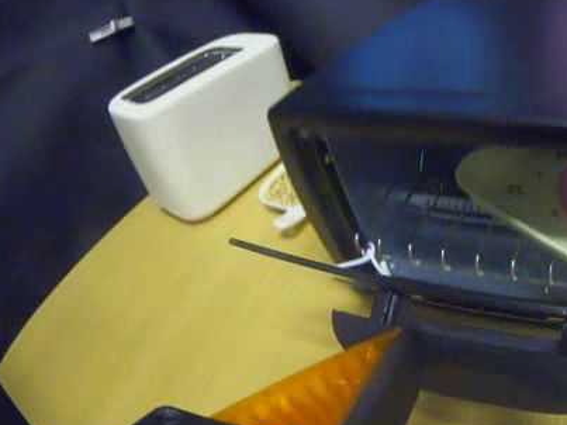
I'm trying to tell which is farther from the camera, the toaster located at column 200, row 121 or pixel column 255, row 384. The toaster located at column 200, row 121
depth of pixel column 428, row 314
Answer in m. 0.300 m
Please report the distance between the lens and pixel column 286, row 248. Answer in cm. 43.7 cm
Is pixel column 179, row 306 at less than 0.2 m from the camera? No
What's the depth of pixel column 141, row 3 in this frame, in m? 0.830 m
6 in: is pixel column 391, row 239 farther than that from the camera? Yes
